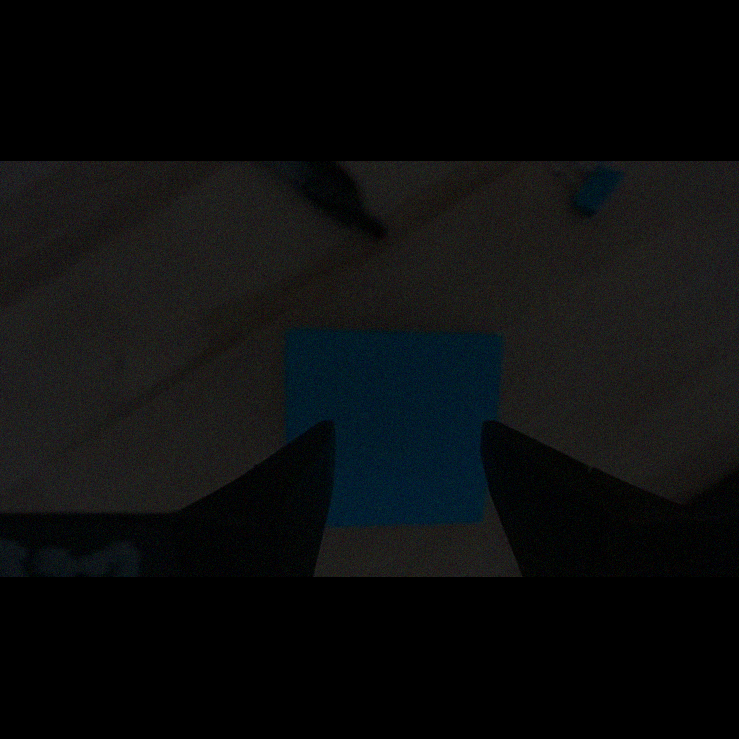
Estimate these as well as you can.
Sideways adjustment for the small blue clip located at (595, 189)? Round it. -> right by 7 centimetres
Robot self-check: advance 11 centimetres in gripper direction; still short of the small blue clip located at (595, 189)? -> no
